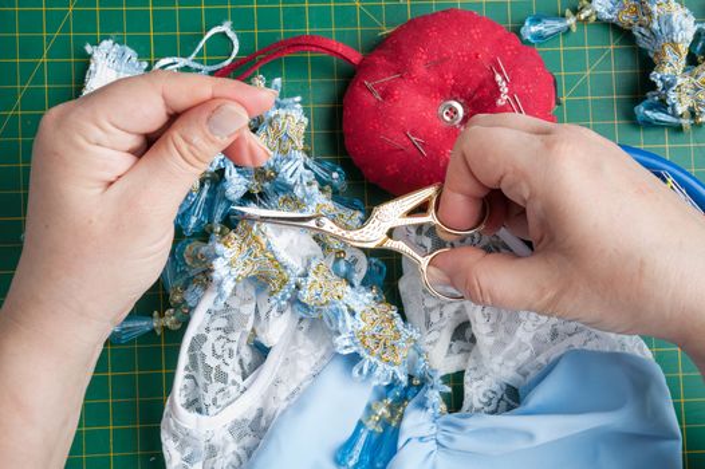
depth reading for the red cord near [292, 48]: 47.6 centimeters
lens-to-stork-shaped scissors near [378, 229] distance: 43.3 centimeters
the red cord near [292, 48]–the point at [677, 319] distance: 18.8 centimeters
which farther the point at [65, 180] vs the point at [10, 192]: The point at [10, 192]
